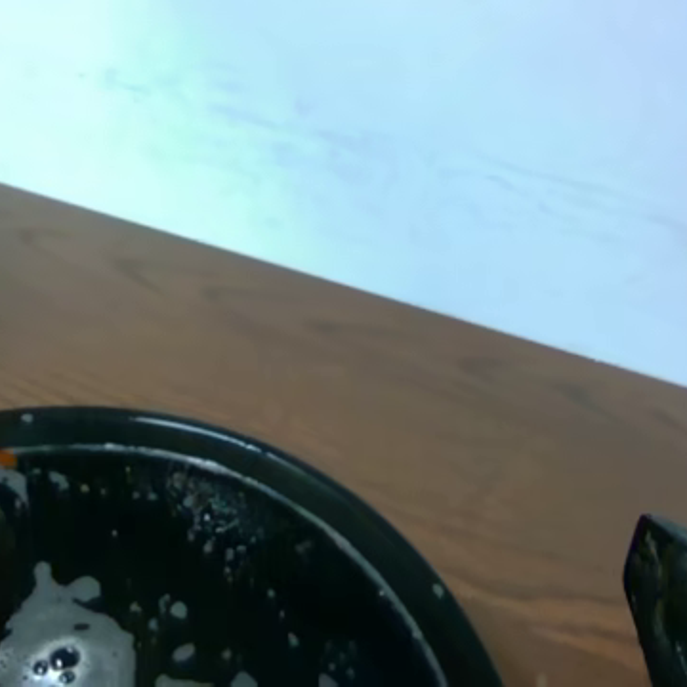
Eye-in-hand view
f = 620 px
[request] Which way is the foamy metal pan near (214,573) from the gripper, left or right?
[reply] left
[request] Tell me how much farther the gripper must advance to line up with the foamy metal pan near (214,573).
[reply] roughly 15.0 cm
[request] What up/down adjustment of the end effector, in its own frame, centers it on the foamy metal pan near (214,573)?
[reply] down by 15.2 cm
